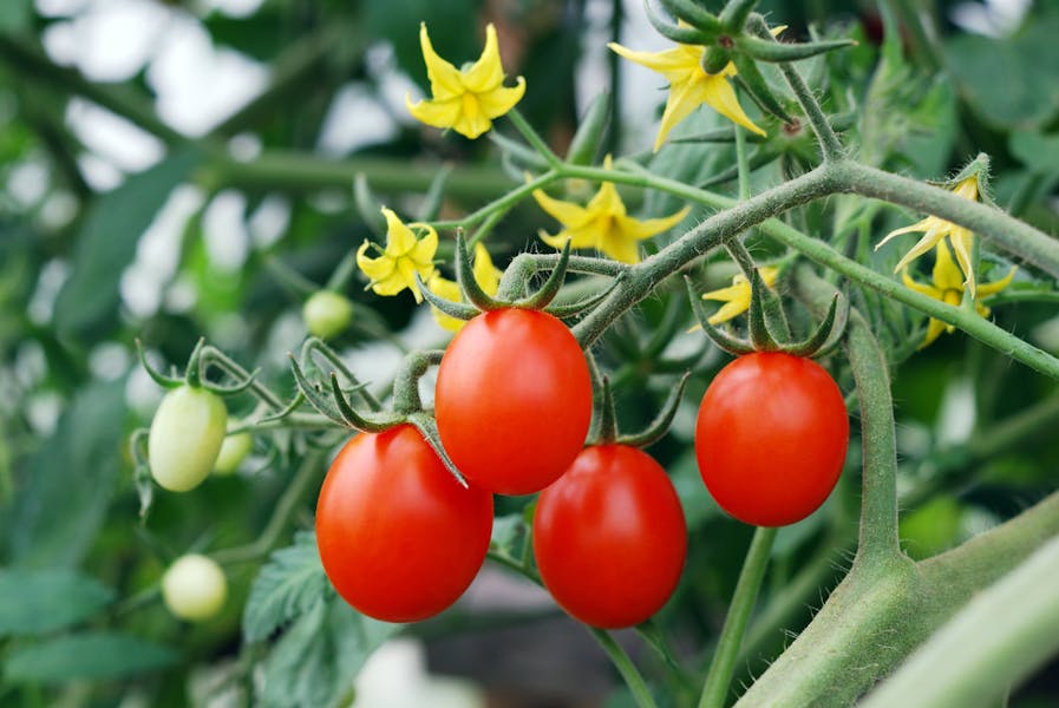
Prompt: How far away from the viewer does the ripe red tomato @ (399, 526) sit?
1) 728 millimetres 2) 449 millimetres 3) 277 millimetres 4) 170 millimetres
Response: 3

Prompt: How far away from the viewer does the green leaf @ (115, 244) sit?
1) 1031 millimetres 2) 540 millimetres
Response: 2

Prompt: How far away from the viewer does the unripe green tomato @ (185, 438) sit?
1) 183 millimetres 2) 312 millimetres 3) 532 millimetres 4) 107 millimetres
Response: 2

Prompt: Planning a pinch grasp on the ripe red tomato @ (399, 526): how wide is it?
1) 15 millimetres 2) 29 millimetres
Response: 2

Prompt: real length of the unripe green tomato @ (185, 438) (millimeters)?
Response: 19 millimetres

